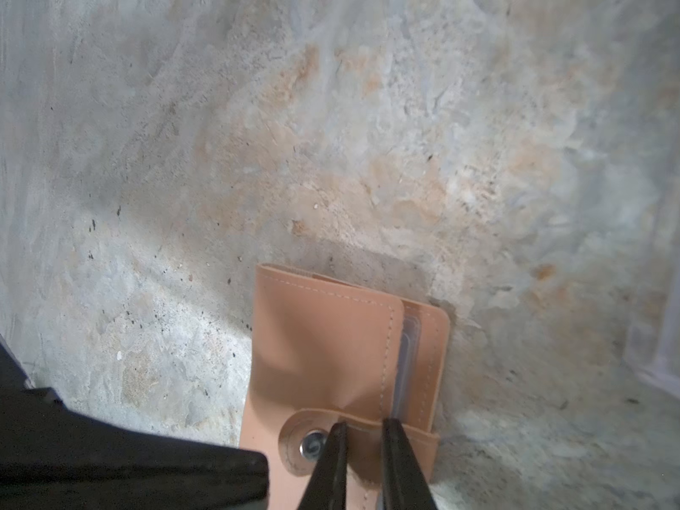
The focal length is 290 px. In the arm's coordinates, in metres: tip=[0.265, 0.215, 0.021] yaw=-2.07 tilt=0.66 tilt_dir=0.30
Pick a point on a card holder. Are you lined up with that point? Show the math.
Card holder: at (325, 345)
Spot straight below the gripper: (373, 429)
Offset right in the picture ≈ -0.023 m
Offset up in the picture ≈ 0.023 m
Picture right, in the arm's axes = (cos(yaw), sin(yaw)) = (cos(-2.07), sin(-2.07)) = (-0.479, -0.878)
Picture up, in the arm's axes = (-sin(yaw), cos(yaw)) = (0.878, -0.479)
Move = offset right * picture right + offset up * picture up = -0.023 * (-0.479, -0.878) + 0.023 * (0.878, -0.479) = (0.031, 0.009) m
Target = tip + move = (0.265, 0.215) + (0.031, 0.009) = (0.296, 0.224) m
Distance to move = sqrt(0.031^2 + 0.009^2) = 0.032 m
Lined up (within 0.02 m)? 0.032 >= 0.02, so no
